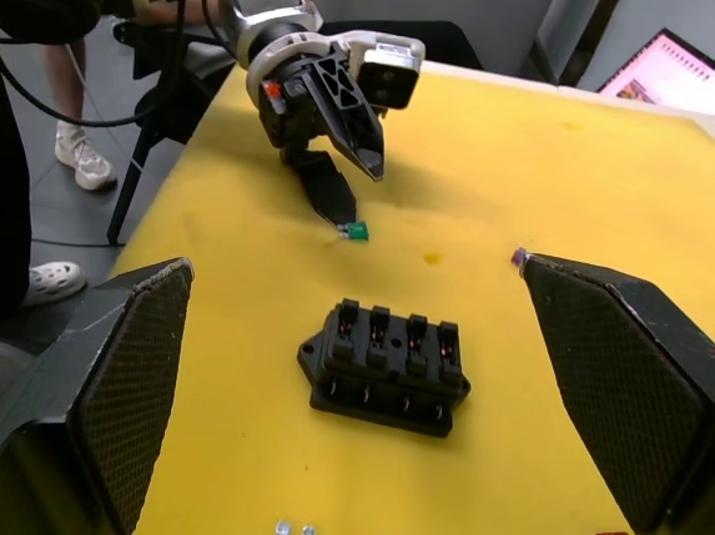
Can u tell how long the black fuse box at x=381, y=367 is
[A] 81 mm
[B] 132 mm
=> A
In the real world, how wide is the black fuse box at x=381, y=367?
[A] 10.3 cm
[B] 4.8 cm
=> B
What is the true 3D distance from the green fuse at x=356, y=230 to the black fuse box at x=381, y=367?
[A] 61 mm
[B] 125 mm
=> B
